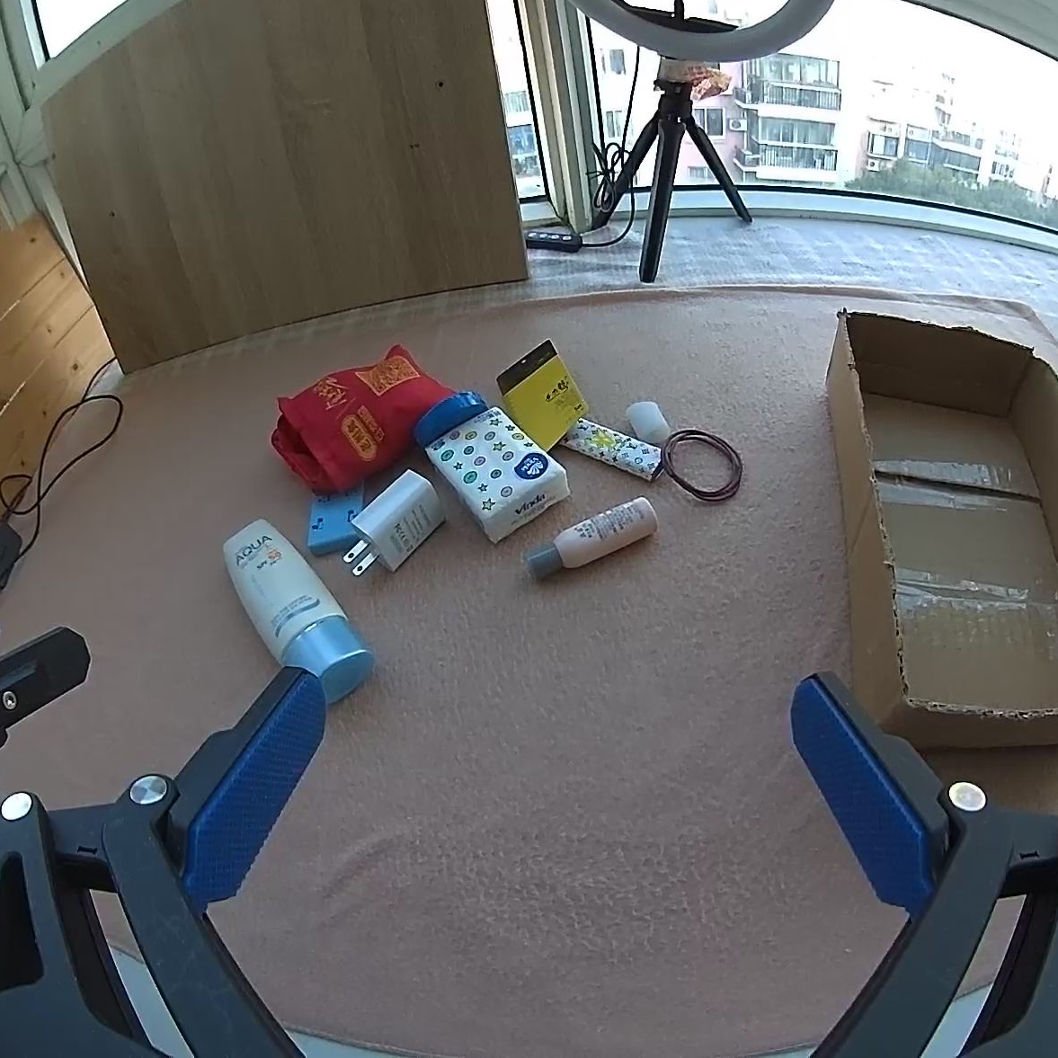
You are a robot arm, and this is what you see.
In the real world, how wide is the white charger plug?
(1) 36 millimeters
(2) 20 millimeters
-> (1) 36 millimeters
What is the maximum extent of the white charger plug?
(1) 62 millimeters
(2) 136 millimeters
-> (1) 62 millimeters
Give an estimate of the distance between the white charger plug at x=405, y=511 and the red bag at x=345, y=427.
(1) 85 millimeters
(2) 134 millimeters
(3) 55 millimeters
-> (1) 85 millimeters
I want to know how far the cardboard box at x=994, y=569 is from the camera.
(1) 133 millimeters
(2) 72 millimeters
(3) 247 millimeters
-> (3) 247 millimeters
